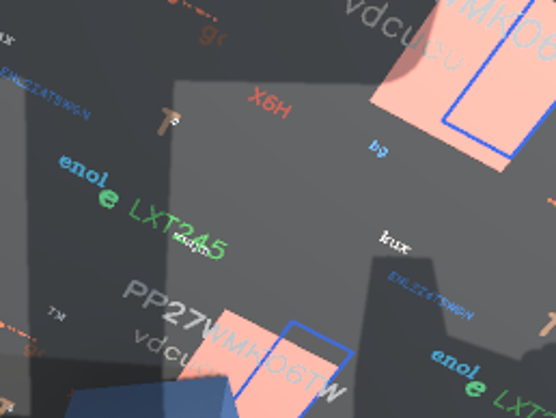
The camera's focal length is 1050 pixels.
distance from camera to the spot at pixel (x=136, y=18)?
About 13.2 cm.
The spot at pixel (x=287, y=123) or the spot at pixel (x=268, y=416): which one is farther away from the camera?
The spot at pixel (x=268, y=416).
How long would a straight line from the spot at pixel (x=287, y=123) to the book seen at (x=257, y=182) be?
About 1.0 cm.
For my depth test, please say which of the spot at pixel (x=427, y=403) and the spot at pixel (x=136, y=26) is the farther object.
The spot at pixel (x=427, y=403).
Tell me the distance from the camera to the book seen at (x=257, y=182).
About 14.3 cm.
